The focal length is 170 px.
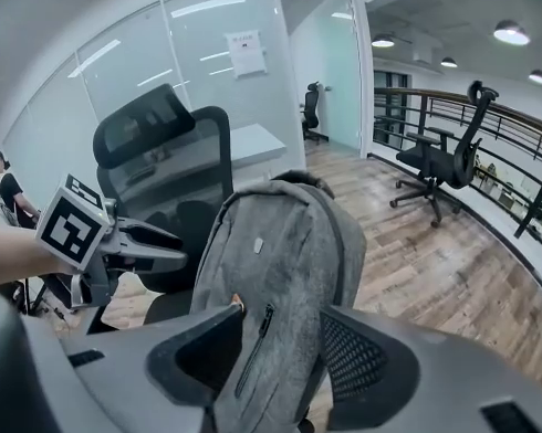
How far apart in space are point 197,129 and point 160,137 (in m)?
0.115

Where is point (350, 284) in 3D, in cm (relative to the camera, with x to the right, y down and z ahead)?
(6.6, 5.6, 12.5)

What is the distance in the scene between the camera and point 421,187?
1.267 m

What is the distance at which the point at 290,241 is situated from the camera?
17.3 cm

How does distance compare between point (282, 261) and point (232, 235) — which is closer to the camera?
point (282, 261)

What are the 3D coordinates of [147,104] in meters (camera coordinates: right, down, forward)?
(-0.362, -0.336, 0.387)

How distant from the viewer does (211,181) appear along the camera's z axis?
1.669 ft

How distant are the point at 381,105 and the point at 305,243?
9.597 feet

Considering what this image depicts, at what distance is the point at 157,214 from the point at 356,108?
8.527 ft

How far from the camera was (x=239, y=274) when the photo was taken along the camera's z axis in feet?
0.844

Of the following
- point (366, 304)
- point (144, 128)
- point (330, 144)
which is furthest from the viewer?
point (330, 144)

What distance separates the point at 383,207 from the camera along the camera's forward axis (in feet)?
4.324

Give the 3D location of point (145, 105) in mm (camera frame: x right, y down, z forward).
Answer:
(-371, -334, 388)

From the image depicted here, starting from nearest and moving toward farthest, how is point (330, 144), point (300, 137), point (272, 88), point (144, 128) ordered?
point (144, 128), point (272, 88), point (300, 137), point (330, 144)

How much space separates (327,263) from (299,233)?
0.155 ft

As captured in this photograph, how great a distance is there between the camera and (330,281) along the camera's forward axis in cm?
12.4

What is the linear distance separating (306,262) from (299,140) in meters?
2.082

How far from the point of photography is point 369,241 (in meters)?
1.070

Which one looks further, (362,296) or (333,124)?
(333,124)

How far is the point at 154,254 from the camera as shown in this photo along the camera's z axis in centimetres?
18.6

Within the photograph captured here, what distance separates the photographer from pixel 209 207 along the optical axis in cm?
52.1

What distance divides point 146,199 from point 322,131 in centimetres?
344.1

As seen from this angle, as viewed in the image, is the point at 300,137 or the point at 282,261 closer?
the point at 282,261
